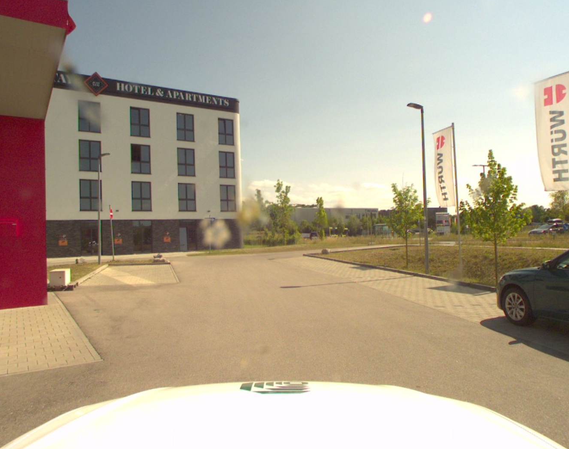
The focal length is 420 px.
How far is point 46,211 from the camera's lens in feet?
29.2

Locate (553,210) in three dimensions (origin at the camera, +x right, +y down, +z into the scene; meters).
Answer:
(30.39, -1.62, 48.78)

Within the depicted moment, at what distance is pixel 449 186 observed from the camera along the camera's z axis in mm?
20973

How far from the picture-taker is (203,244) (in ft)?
125

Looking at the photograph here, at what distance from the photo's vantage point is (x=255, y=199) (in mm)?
50027

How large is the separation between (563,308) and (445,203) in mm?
16262

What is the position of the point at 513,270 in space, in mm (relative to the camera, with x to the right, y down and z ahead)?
(3777, 763, 7108)

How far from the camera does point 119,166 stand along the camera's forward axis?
34.3 metres

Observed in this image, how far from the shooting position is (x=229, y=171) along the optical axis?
1592 inches

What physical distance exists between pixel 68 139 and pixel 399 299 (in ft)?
101

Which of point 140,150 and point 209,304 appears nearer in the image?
point 209,304

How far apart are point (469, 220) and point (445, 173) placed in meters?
4.57

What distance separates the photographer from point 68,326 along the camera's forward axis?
6710 mm

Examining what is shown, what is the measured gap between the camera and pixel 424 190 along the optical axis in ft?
49.4

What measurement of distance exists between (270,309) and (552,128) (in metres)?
12.4

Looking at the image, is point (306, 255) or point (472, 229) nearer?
point (472, 229)

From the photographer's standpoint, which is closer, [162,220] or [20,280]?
[20,280]

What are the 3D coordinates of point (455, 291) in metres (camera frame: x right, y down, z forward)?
(4.25, 1.67, 10.70)

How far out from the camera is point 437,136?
21.9 metres

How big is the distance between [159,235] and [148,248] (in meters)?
1.46

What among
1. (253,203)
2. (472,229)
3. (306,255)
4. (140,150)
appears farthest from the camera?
(253,203)

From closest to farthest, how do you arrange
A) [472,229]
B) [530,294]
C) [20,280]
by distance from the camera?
[530,294], [20,280], [472,229]

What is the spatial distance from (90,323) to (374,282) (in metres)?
8.41
